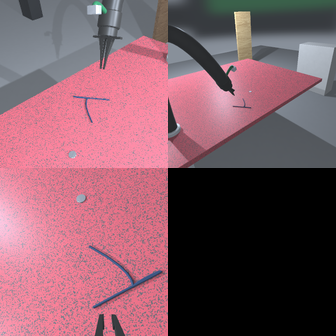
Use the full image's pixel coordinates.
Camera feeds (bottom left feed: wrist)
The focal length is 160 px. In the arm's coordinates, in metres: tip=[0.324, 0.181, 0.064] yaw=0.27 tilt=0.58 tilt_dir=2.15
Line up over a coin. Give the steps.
Coin: at (81, 198)
Spot straight below the gripper: (116, 316)
Error right in the picture ≈ -0.070 m
Error up in the picture ≈ 0.237 m
Picture right, in the arm's axes = (cos(yaw), sin(yaw)) = (cos(0.27), sin(0.27)) = (0.964, 0.267)
Picture up, in the arm's axes = (-sin(yaw), cos(yaw)) = (-0.267, 0.964)
Move = error right * picture right + error up * picture up = -0.070 * (0.964, 0.267) + 0.237 * (-0.267, 0.964) = (-0.131, 0.210) m
Target = tip + move = (0.324, 0.181) + (-0.131, 0.210) = (0.193, 0.391) m
Length of the move = sqrt((-0.131)^2 + 0.210^2) = 0.248 m
Lined up to begin with (within 0.02 m)? 0.248 >= 0.02, so no
